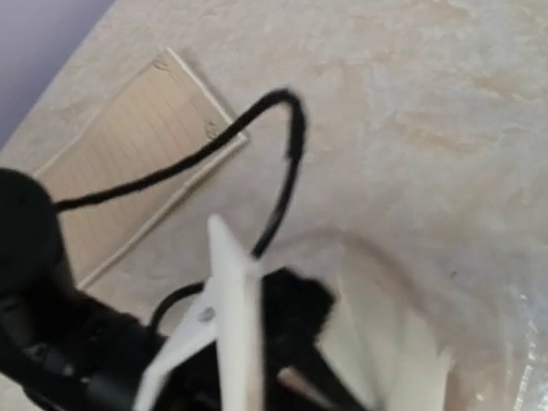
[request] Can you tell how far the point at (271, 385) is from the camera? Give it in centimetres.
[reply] 33.2
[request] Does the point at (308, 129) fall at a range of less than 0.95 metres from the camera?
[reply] yes
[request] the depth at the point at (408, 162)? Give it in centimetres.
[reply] 39.7
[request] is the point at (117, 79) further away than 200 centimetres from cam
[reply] no
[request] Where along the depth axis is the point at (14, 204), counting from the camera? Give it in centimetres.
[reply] 22.8
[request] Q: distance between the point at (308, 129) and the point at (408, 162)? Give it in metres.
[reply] 0.091
